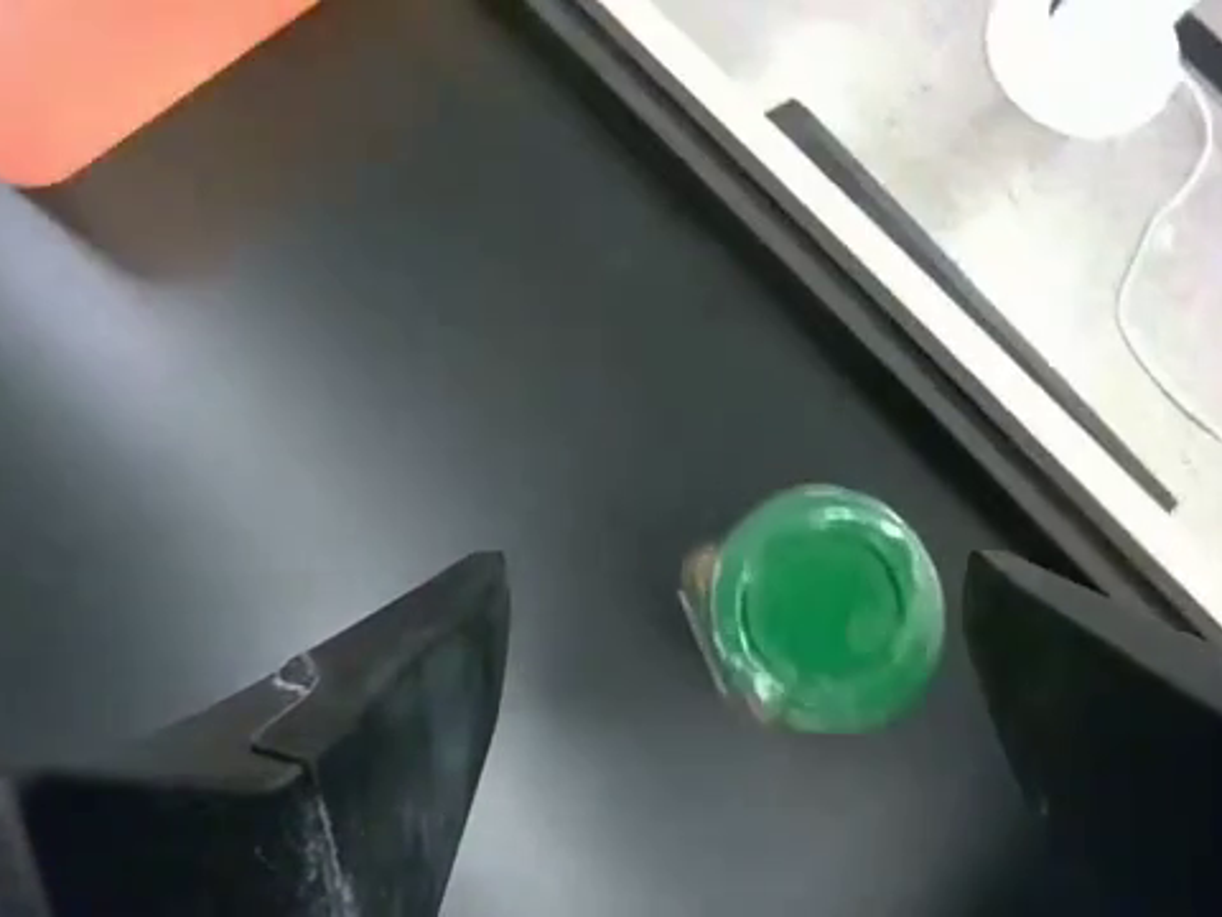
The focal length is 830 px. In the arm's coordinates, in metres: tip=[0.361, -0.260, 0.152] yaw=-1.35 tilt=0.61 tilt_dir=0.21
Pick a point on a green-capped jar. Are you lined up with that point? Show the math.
Green-capped jar: pixel (823, 612)
Where the gripper would land if lowered vertically: (728, 617)
Offset right in the image ≈ 0.019 m
Offset up in the image ≈ 0.001 m
Image right, in the arm's axes = (cos(yaw), sin(yaw)) = (cos(-1.35), sin(-1.35)) = (0.219, -0.976)
Image up, in the arm's axes = (-sin(yaw), cos(yaw)) = (0.976, 0.219)
Move = offset right × image right + offset up × image up = 0.019 × (0.219, -0.976) + 0.001 × (0.976, 0.219) = (0.005, -0.018) m
Target = tip + move = (0.361, -0.260) + (0.005, -0.018) = (0.366, -0.278) m
Distance to move = √(0.005² + (-0.018)²) = 0.019 m
Lined up (within 0.02 m)? 0.019 < 0.02, so yes
